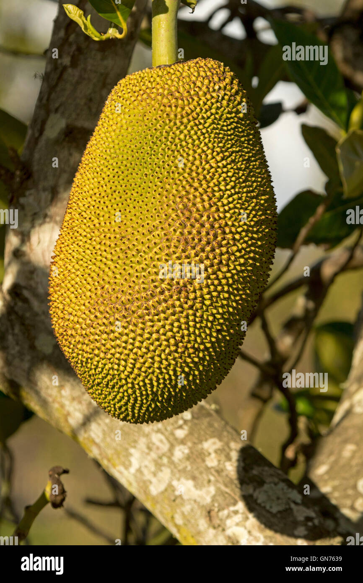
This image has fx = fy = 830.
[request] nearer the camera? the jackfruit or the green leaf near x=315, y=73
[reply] jackfruit
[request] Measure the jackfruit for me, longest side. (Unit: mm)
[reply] 330
